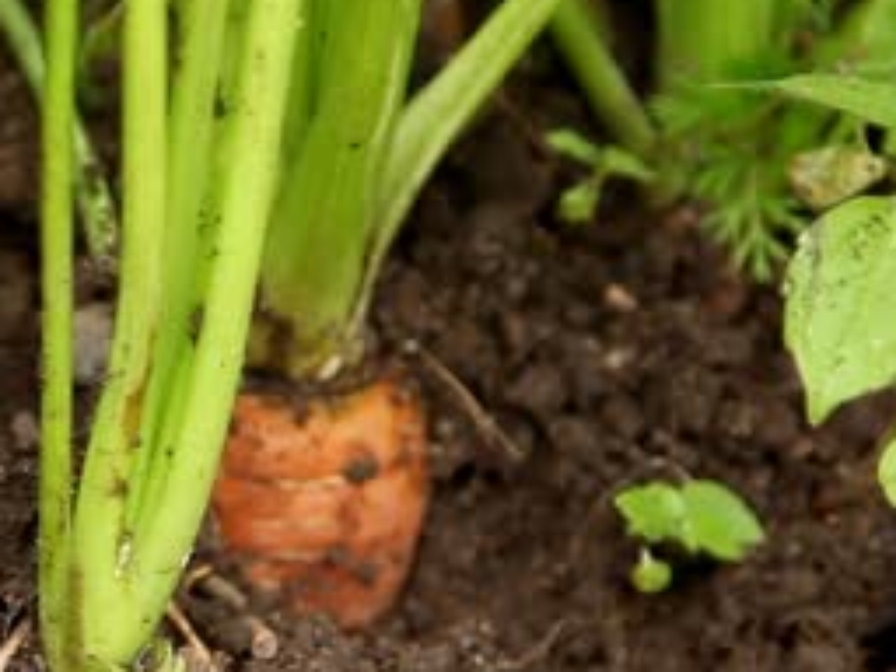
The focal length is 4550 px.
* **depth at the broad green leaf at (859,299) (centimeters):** 62
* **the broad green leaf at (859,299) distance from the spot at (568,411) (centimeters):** 11
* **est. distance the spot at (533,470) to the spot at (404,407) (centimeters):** 3
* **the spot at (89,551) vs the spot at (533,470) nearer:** spot at (89,551)
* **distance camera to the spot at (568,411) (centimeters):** 72
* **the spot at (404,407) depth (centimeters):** 71
